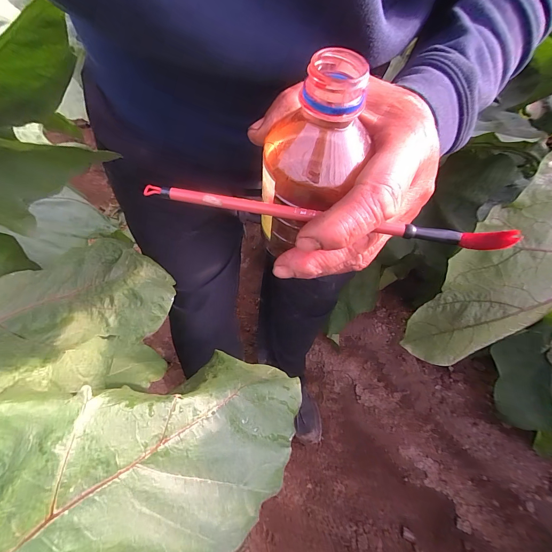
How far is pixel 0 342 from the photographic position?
0.342 metres

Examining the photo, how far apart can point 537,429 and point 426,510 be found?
31.4cm

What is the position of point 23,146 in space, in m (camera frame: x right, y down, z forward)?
(-0.255, -0.131, 0.305)

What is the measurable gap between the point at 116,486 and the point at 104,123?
40.9cm

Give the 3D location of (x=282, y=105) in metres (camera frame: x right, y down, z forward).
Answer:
(0.004, -0.100, 0.178)

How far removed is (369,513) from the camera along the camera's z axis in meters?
0.736

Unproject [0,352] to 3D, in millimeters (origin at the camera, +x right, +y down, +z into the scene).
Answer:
(-301, 84, 330)

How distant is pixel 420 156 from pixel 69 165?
40.8 cm

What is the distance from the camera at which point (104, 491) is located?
219 mm

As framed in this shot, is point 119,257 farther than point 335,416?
No

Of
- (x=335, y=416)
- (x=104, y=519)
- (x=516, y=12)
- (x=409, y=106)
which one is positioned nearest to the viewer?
(x=409, y=106)

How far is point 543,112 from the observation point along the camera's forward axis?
32.36 inches

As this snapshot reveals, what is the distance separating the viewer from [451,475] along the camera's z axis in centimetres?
71.7

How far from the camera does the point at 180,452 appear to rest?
247 millimetres

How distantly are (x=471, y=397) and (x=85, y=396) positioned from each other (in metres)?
0.877

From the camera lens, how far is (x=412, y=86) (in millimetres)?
204

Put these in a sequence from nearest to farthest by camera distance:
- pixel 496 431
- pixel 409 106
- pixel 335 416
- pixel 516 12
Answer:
pixel 409 106 < pixel 516 12 < pixel 496 431 < pixel 335 416

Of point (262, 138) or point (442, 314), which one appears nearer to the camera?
point (262, 138)

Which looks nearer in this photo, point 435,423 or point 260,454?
point 260,454

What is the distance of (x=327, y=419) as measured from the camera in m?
0.870

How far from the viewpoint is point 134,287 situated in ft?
1.377

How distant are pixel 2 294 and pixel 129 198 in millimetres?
204

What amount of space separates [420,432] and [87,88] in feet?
3.205
